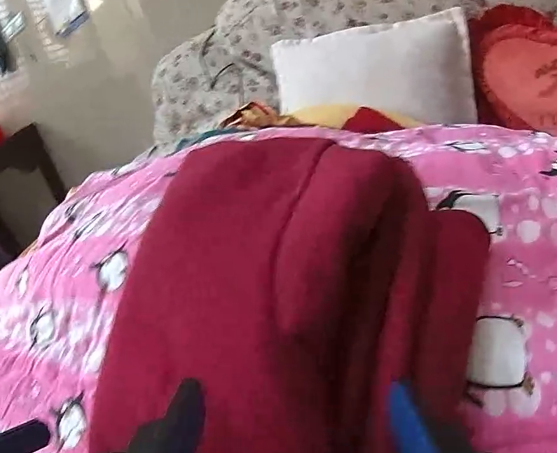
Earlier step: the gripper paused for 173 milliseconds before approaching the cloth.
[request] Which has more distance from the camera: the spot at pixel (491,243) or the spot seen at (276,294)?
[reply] the spot at pixel (491,243)
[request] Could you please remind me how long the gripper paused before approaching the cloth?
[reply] The gripper paused for 173 milliseconds.
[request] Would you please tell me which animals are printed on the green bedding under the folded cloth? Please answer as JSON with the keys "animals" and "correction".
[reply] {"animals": "penguins", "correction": "The bedding under the folded cloth is pink, not green."}
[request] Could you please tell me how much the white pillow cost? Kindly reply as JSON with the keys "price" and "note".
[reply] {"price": null, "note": "I'm sorry, but the price of the white pillow can't be told from the photo."}
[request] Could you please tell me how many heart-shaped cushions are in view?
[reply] Just one.
